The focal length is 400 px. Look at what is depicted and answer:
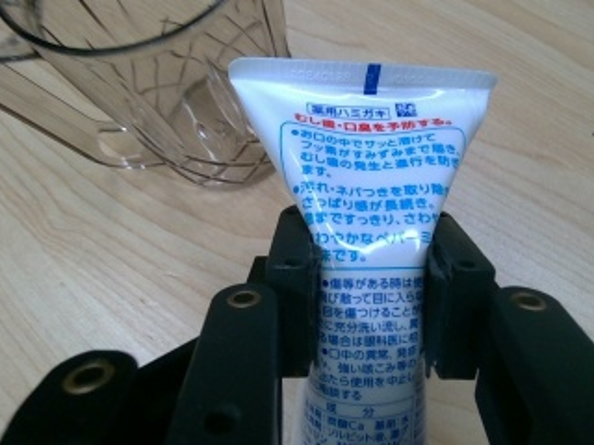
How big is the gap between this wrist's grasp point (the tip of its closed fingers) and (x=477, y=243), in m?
0.087

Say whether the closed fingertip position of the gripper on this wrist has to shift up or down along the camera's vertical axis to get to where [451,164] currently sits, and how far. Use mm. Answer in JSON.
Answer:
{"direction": "up", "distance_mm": 19}

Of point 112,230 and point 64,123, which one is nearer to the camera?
point 112,230

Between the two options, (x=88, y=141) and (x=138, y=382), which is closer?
(x=138, y=382)

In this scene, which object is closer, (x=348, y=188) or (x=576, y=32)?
(x=348, y=188)

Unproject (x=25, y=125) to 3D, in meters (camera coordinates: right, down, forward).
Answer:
(-0.144, -0.052, 0.225)

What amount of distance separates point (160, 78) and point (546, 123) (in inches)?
6.78

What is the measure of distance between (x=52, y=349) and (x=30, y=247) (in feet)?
0.168

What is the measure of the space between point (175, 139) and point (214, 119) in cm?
1.8

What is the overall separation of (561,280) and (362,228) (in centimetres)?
12.8

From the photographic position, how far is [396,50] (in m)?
0.206

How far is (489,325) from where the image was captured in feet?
0.230

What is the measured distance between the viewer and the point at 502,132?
0.185 meters

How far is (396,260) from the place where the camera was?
83mm

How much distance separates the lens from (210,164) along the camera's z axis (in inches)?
6.53

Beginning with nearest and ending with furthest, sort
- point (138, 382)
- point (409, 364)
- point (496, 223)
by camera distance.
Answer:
point (138, 382), point (409, 364), point (496, 223)

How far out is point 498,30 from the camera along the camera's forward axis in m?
0.202

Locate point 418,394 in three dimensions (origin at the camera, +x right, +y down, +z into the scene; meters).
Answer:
(0.027, 0.038, 0.086)

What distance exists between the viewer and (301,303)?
0.077 m

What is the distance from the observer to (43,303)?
19.4cm

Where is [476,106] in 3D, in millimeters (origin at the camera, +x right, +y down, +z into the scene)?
(40, -26, 87)

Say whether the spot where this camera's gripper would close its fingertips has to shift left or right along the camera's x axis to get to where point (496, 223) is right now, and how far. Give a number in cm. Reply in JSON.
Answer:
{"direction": "right", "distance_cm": 7.1}

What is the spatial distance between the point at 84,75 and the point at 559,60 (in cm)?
21.0

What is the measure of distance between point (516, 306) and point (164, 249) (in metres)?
0.160

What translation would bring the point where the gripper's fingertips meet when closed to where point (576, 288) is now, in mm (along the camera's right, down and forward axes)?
(100, 21, 49)

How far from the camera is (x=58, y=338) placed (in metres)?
0.188

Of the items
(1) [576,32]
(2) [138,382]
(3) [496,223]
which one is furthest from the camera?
(1) [576,32]
